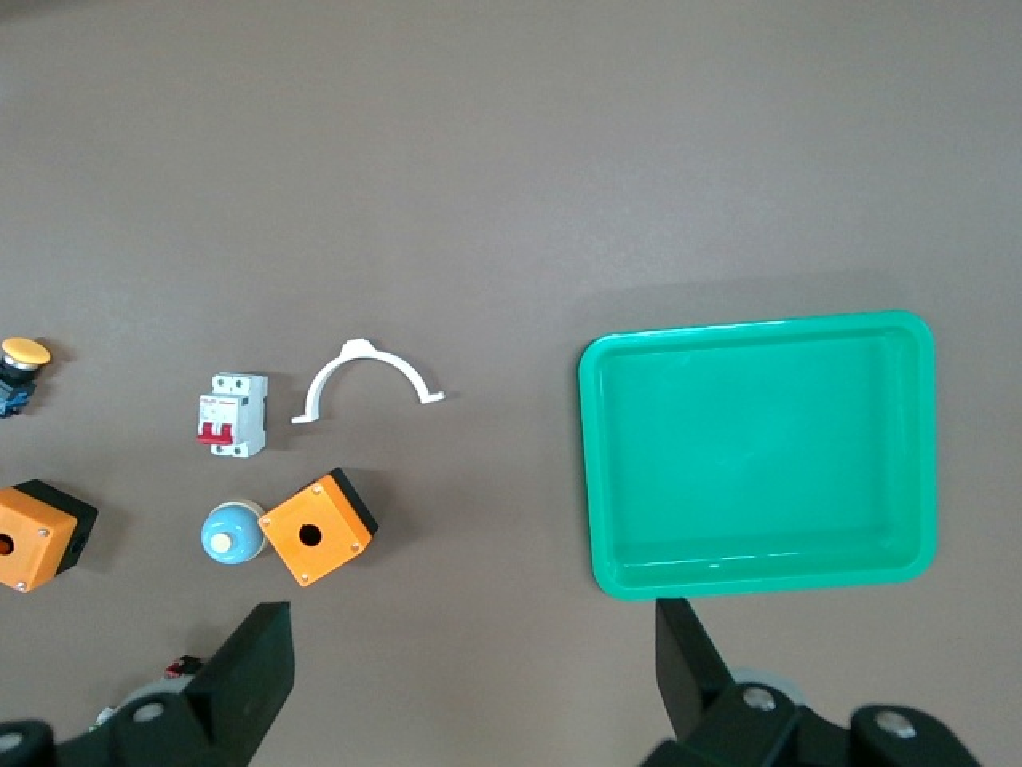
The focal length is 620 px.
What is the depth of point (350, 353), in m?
0.601
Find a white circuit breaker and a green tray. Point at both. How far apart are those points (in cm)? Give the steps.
White circuit breaker: at (232, 414), depth ≈ 56.1 cm
Green tray: at (760, 454), depth ≈ 61.1 cm
Difference across the image ≈ 50.3 cm
Depth difference = 61.1 - 56.1 = 5.0 cm
Distance = √(difference across the image² + depth difference²) = √(50.3² + 5.0²) = 50.5 cm
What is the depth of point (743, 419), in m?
0.608
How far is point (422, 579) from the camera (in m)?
0.640
